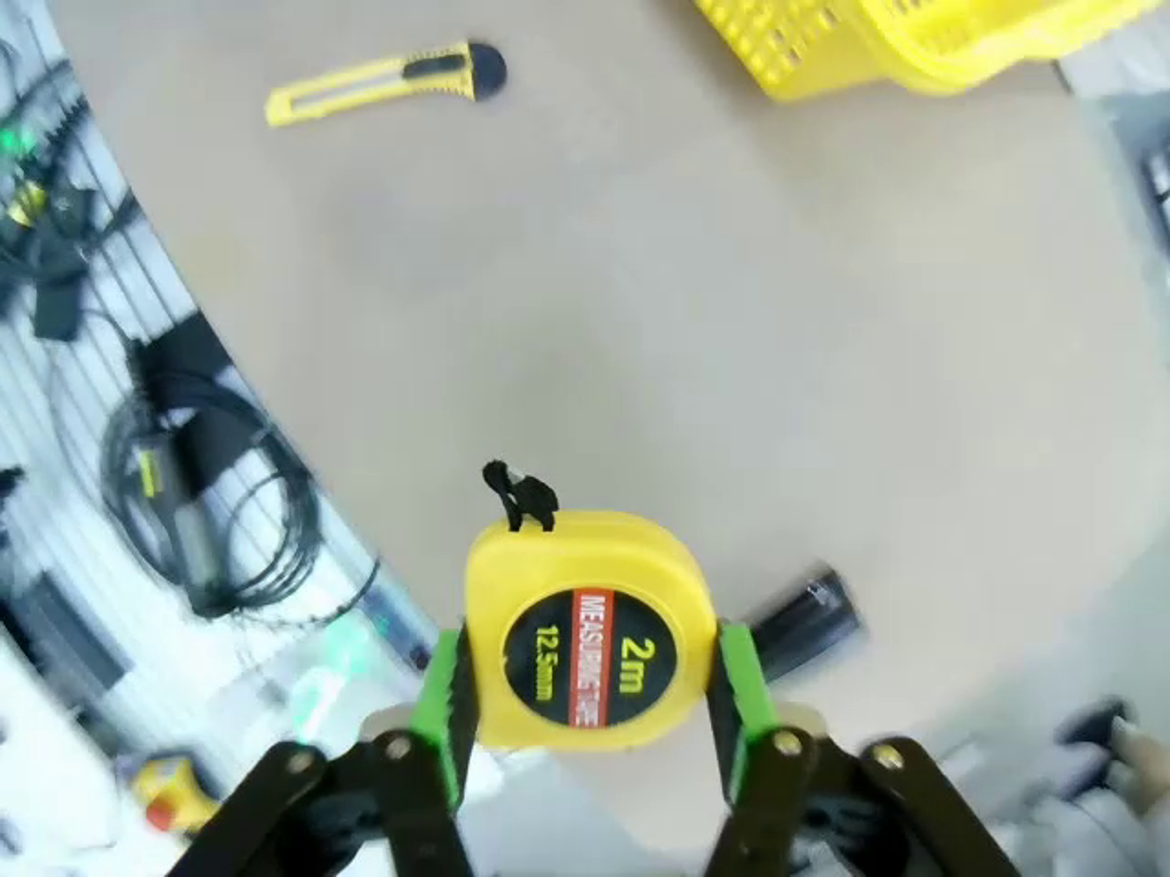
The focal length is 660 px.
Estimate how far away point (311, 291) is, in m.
0.363
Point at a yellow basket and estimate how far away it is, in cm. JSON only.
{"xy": [801, 46], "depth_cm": 24.4}
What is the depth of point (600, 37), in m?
0.330
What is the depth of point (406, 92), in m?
0.329
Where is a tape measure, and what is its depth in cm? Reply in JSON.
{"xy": [591, 616], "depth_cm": 12.8}
